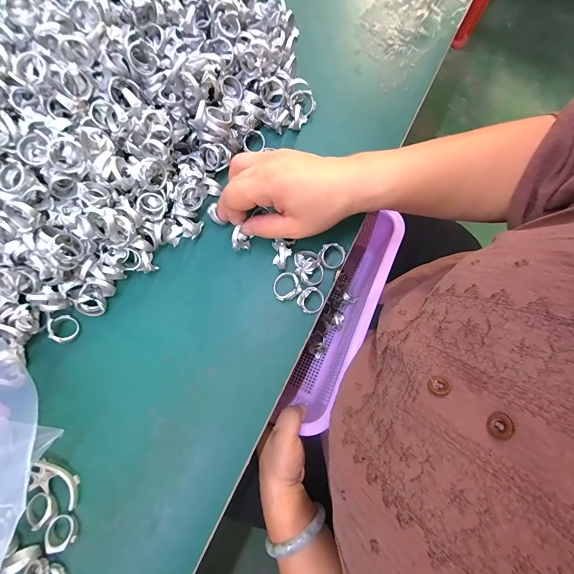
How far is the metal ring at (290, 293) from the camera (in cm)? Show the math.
Endpoints: (283, 272), (283, 301)
Actual span ≈ 2.7 cm
Apparent span = 301 - 272 = 29 px
Focal length ≈ 310 px
Distance = focal length * actual span / apparent span = 310 * 2.7 / 29 = 28.9 cm
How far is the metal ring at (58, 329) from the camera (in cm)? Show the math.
Endpoints: (45, 328), (80, 328)
Actual span ≈ 3.2 cm
Apparent span = 80 - 45 = 35 px
Distance = focal length * actual span / apparent span = 310 * 3.2 / 35 = 28.3 cm
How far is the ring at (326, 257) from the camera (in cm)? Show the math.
Endpoints: (318, 254), (345, 254)
Actual span ≈ 2.6 cm
Apparent span = 345 - 318 = 27 px
Distance = focal length * actual span / apparent span = 310 * 2.6 / 27 = 29.9 cm
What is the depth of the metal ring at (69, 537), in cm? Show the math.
Endpoints: (60, 513), (60, 552)
Actual span ≈ 3.1 cm
Apparent span = 552 - 513 = 39 px
Distance = focal length * actual span / apparent span = 310 * 3.1 / 39 = 24.6 cm
